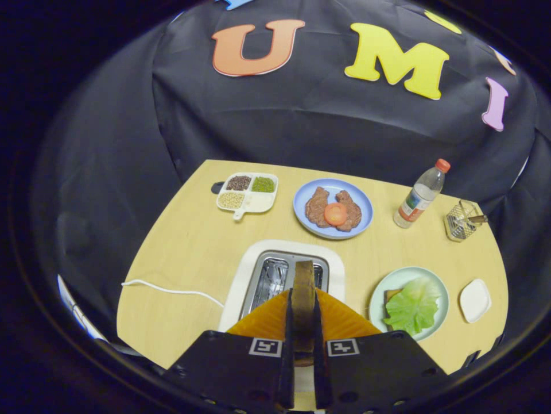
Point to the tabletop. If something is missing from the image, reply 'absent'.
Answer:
(186, 247)
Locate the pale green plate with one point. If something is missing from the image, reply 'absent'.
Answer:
(392, 282)
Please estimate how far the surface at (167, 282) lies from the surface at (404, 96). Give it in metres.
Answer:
~0.908 meters.
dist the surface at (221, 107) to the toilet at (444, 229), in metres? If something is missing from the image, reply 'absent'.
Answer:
absent
